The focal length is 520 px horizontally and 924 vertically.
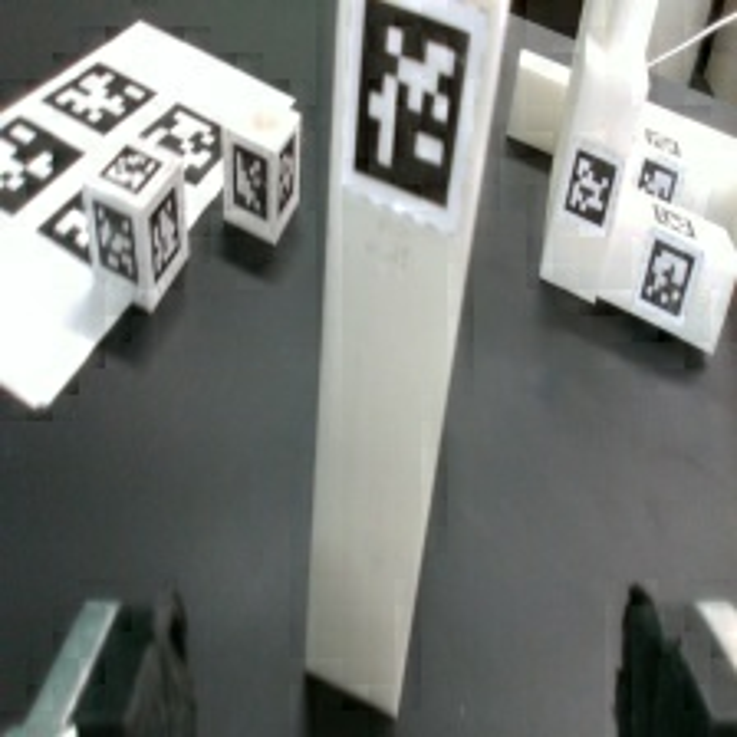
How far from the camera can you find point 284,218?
0.919 feet

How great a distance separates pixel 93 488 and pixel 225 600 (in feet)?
0.183

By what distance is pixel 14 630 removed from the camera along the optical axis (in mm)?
157

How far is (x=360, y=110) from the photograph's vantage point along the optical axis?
0.103 meters

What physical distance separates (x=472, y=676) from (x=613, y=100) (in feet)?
0.586

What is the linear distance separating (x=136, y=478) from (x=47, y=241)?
0.106m

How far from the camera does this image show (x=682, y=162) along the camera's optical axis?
1.033ft

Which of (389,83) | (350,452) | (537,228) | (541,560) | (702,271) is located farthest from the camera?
(537,228)

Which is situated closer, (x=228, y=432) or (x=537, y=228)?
(x=228, y=432)

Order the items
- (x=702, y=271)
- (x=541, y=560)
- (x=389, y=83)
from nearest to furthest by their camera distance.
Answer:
(x=389, y=83)
(x=541, y=560)
(x=702, y=271)

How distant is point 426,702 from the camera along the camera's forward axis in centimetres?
16.4

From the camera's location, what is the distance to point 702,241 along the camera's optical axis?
26.7 centimetres

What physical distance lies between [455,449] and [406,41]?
13.7cm

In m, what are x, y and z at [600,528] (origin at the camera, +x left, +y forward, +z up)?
(-0.091, 0.209, -0.037)

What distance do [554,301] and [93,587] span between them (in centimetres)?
23.0

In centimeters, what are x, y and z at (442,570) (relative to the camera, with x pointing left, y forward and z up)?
(-2.5, 18.9, -4.3)

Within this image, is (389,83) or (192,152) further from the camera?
(192,152)

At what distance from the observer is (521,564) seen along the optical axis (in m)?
0.195

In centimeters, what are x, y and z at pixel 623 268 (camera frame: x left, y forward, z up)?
(-13.4, 28.0, 2.9)

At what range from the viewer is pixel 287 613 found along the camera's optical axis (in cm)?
17.2

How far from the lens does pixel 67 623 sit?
160mm

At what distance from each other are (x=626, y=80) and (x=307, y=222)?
166mm
